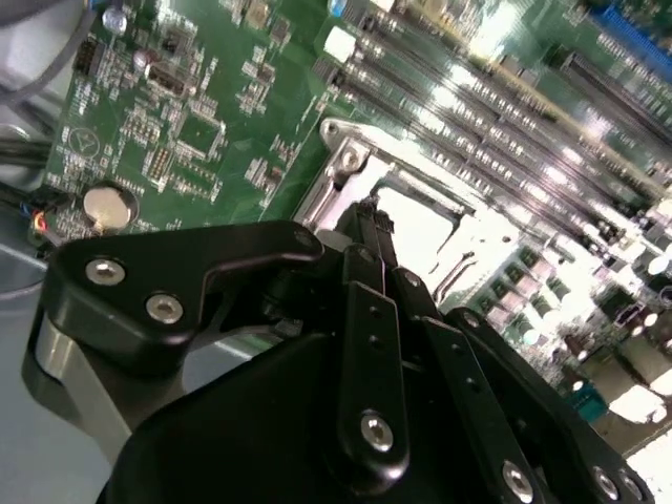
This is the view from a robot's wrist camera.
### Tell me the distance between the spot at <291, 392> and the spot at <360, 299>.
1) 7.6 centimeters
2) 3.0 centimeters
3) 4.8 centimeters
2) 3.0 centimeters

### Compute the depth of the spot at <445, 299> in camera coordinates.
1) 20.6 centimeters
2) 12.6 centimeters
1) 20.6 centimeters

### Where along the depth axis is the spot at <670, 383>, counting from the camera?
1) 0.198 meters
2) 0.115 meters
1) 0.198 meters

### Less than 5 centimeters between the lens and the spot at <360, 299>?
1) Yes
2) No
2) No

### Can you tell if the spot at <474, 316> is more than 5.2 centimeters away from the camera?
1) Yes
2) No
1) Yes

